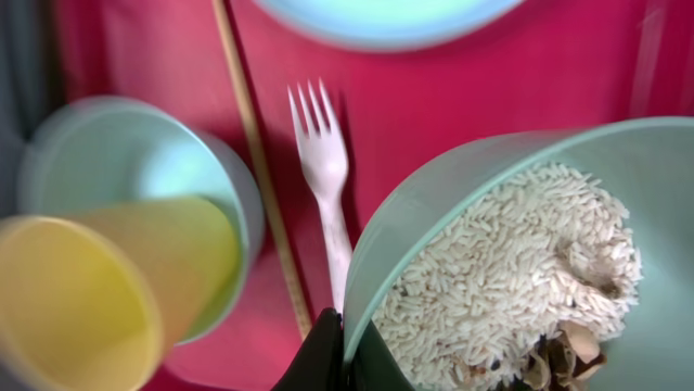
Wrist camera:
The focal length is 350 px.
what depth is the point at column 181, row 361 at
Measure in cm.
23.7cm
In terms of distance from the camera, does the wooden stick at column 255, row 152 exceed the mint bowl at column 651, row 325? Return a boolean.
true
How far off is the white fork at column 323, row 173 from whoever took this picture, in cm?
18.7cm
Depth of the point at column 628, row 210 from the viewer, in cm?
11.5cm
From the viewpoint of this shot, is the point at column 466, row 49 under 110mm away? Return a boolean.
false
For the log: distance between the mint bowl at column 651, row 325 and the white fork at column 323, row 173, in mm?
146mm
